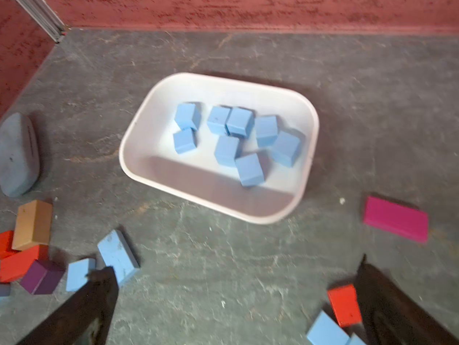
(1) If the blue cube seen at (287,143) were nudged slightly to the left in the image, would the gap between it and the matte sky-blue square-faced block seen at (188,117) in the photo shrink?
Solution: Yes.
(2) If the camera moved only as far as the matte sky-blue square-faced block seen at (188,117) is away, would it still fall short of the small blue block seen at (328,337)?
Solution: No.
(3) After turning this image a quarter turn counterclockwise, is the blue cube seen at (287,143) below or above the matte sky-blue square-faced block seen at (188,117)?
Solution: Above.
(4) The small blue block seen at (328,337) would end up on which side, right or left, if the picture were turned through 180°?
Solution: Left.
